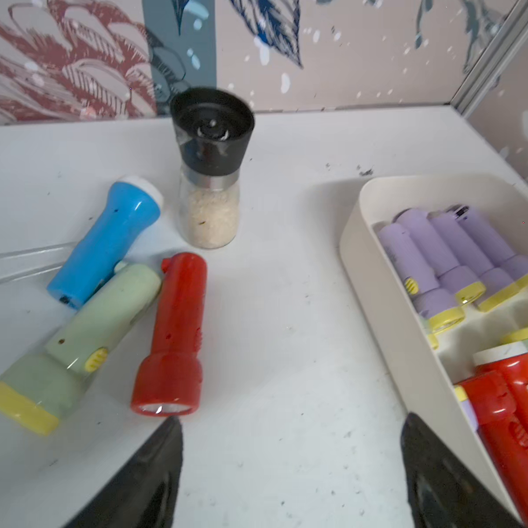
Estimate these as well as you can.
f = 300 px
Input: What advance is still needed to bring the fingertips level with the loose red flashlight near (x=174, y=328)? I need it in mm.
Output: 116 mm
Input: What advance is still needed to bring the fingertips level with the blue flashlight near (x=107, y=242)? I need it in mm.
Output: 164 mm
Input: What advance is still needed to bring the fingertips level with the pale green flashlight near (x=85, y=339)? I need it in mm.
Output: 97 mm
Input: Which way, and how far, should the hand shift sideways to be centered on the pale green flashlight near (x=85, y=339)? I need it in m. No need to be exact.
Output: 0.14 m left
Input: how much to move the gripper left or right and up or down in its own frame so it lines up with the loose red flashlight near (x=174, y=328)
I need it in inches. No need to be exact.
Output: 3 in left, 2 in down
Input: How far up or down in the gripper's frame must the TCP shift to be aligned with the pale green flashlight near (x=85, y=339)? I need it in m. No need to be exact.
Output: 0.05 m down
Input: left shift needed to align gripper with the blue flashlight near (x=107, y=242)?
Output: Yep
